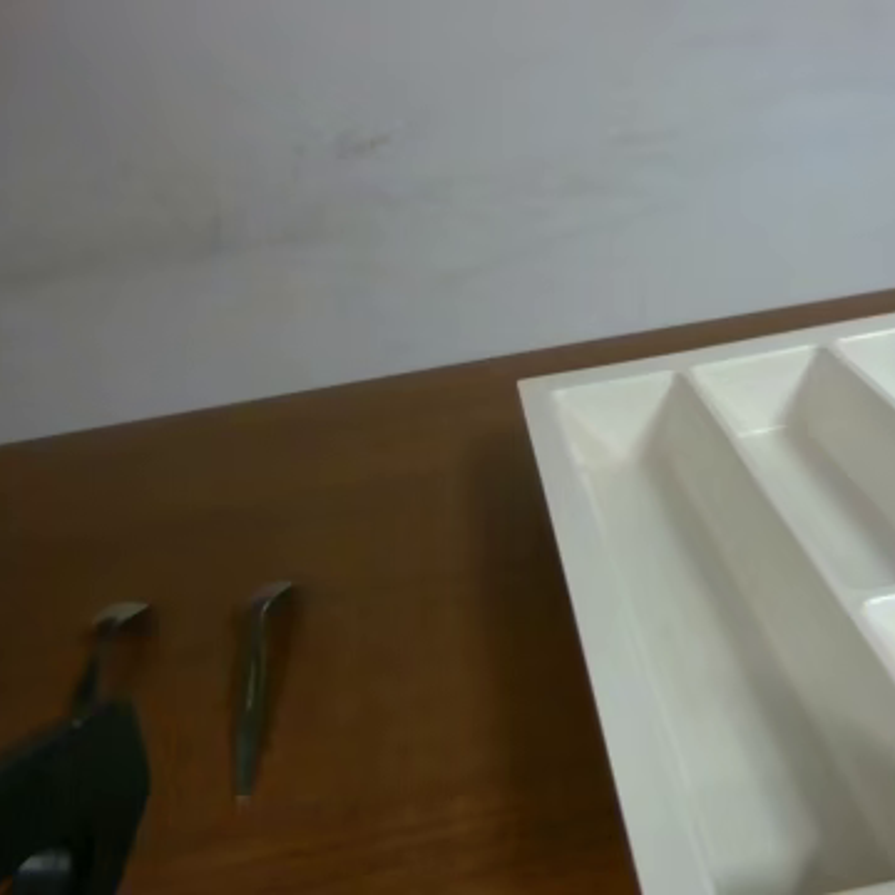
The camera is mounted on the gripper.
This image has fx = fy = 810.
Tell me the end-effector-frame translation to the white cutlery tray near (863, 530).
right by 15.5 cm, then down by 12.9 cm, then forward by 25.3 cm
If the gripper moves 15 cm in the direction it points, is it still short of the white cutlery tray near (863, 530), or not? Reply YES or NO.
YES
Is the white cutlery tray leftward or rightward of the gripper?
right
